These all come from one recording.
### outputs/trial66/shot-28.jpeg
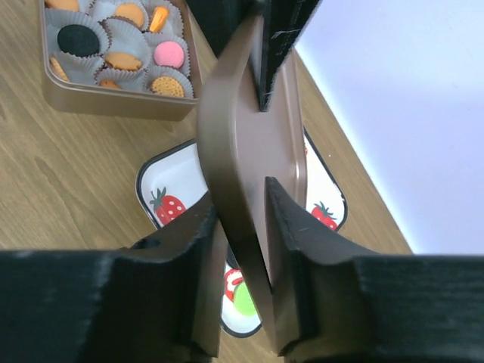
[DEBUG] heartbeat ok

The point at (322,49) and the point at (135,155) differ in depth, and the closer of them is the point at (135,155).
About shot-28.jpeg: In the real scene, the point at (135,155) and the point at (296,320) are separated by 0.370 m, point to point.
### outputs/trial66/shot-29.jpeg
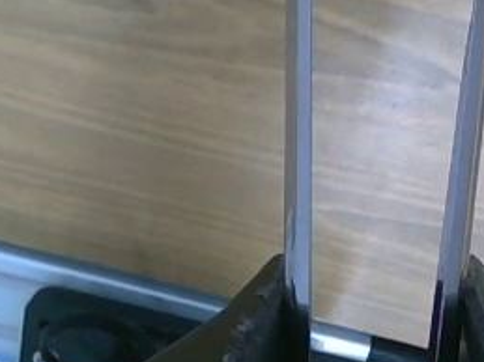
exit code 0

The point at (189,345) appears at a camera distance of 0.100 m.
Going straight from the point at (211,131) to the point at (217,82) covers 0.022 m.
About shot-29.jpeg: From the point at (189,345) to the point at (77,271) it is 0.261 m.
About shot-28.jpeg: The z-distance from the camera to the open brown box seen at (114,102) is 0.372 m.
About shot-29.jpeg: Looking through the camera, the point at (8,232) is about 0.349 m away.
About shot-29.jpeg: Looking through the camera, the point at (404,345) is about 0.343 m away.
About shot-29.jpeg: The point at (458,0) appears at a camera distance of 0.266 m.
